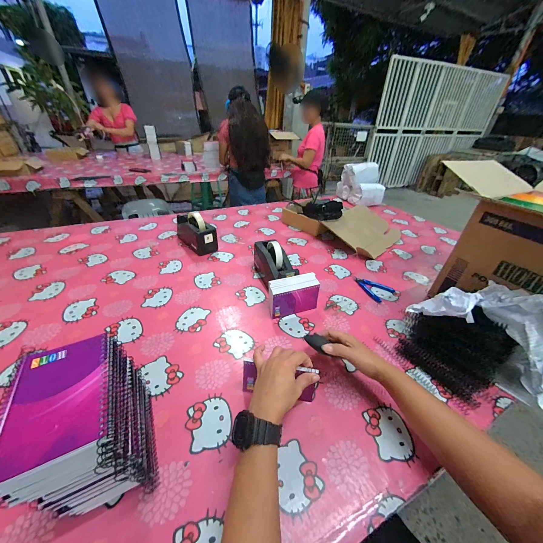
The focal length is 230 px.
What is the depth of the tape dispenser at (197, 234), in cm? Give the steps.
Edges: (177, 215), (217, 250)
Actual size parallel to the image plane ≈ 20.0 cm
Apparent size = sqrt((217 - 177)^2 + (250 - 215)^2) = 53 px
Distance = focal length * actual size / apparent size = 230 * 20.0 / 53 = 86.8 cm
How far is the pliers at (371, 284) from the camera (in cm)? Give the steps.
Edges: (354, 280), (396, 293)
Actual size parallel to the image plane ≈ 13.6 cm
Apparent size = sqrt((396 - 354)^2 + (293 - 280)^2) = 44 px
Distance = focal length * actual size / apparent size = 230 * 13.6 / 44 = 71.1 cm
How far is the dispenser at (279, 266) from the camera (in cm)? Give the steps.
Edges: (259, 241), (282, 278)
Actual size parallel to the image plane ≈ 13.2 cm
Apparent size = sqrt((282 - 259)^2 + (278 - 241)^2) = 44 px
Distance = focal length * actual size / apparent size = 230 * 13.2 / 44 = 69.0 cm
